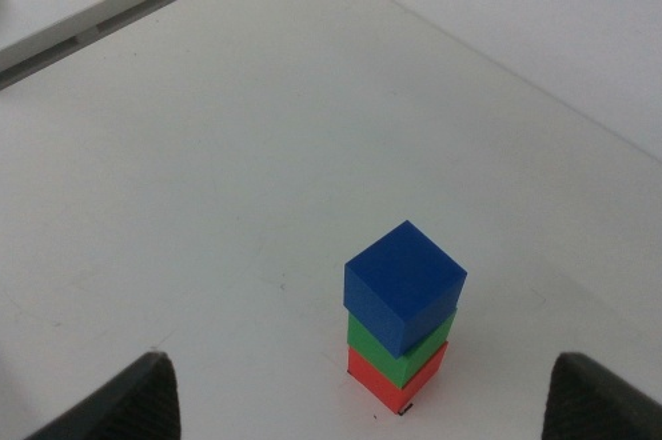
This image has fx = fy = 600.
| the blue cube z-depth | 34 centimetres |
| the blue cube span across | 7 centimetres |
